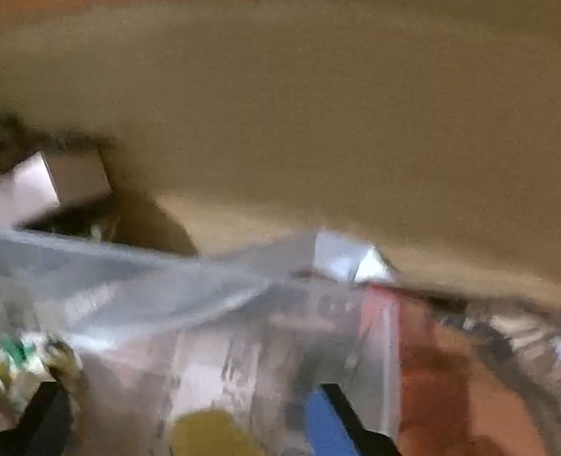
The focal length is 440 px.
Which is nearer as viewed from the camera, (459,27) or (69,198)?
(459,27)

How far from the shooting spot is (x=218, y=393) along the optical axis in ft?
0.776

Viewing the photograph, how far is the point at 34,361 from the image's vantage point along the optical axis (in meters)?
0.207

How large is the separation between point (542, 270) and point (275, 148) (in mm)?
217

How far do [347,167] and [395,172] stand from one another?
32 mm

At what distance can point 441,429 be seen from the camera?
0.226 m

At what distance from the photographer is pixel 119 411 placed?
217mm

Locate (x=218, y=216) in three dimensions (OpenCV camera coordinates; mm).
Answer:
(-46, -8, 328)

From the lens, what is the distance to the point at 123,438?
0.664ft

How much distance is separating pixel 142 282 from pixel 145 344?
5.1 centimetres

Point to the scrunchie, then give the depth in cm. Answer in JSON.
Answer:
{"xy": [6, 382], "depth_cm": 19.7}

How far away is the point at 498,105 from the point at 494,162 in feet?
0.125

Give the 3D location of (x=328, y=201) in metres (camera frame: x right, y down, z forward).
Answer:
(0.033, -0.018, 0.306)

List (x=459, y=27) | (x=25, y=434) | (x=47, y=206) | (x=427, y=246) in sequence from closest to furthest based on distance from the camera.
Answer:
(x=25, y=434), (x=459, y=27), (x=47, y=206), (x=427, y=246)

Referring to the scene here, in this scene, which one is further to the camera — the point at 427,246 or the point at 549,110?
the point at 427,246

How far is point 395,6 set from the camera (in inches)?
9.16

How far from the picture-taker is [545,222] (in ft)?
0.908

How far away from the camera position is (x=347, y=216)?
12.14 inches
